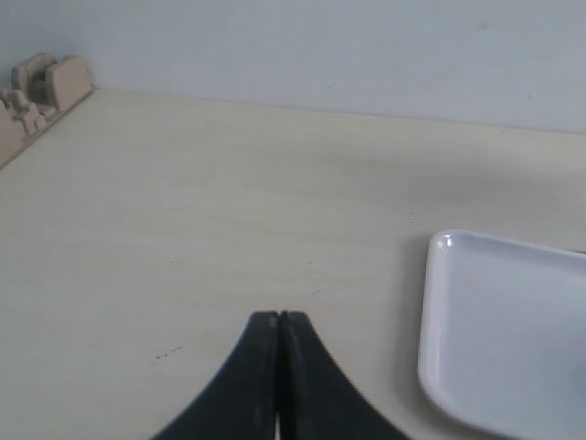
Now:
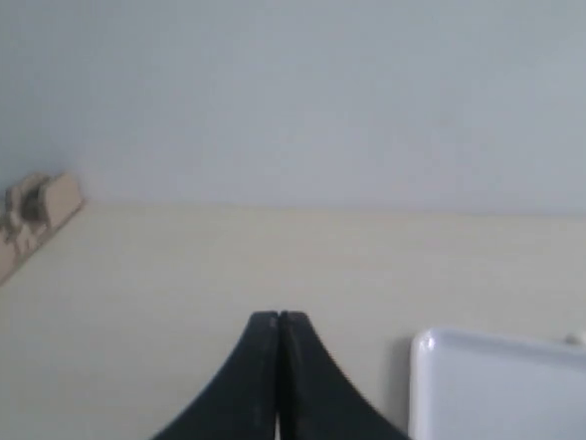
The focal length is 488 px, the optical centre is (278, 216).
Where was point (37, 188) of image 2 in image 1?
[44, 70]
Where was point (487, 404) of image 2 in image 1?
[501, 303]
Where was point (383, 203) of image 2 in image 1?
[407, 106]
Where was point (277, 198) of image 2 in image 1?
[295, 95]
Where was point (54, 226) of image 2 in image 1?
[63, 109]
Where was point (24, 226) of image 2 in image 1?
[31, 106]
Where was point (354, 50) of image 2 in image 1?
out of view
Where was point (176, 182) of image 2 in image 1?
[190, 71]
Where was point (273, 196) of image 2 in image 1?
[291, 93]
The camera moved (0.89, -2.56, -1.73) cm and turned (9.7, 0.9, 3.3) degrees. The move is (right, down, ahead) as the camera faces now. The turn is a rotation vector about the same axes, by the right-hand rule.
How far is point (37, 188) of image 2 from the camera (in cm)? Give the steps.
In image 1: (44, 70)
Lens distortion: small
Corrected for the turn = (44, 70) rotated by (-9.7, -0.9, -3.3) degrees = (37, 169)
Shift in y = 169 − 188 = -19 px
Pixels from centre = 169 − 216 = -47 px
Depth = (focal length × move down − pixels from centre × move ahead) / shift = (488 × (-2.56) − (-47) × (-1.73)) / (-19) = (-1249.28 − 81.31) / (-19) = -1330.59 / (-19) = 70.0 cm
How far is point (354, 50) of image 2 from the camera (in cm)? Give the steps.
In image 1: out of view, so can't triangulate
Depth by eye ≈ 61.4 cm
